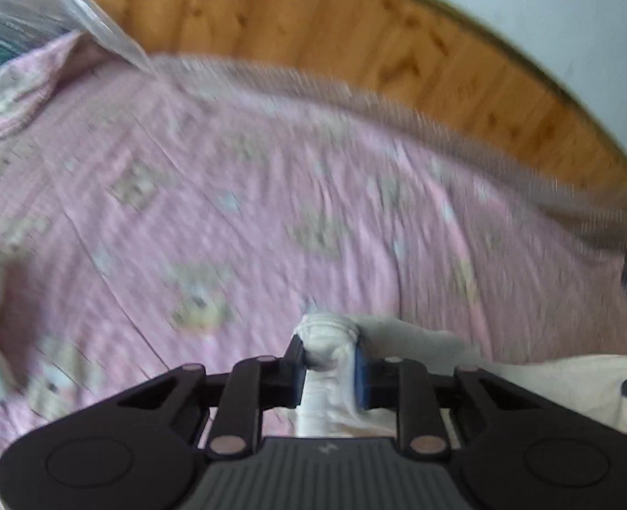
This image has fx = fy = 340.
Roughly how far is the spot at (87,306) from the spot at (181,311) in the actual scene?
0.074 metres.
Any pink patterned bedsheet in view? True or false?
True.
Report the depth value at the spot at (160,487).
0.044 metres.
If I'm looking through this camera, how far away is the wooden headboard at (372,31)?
0.385 metres.
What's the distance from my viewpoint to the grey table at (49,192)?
No grey table in view.
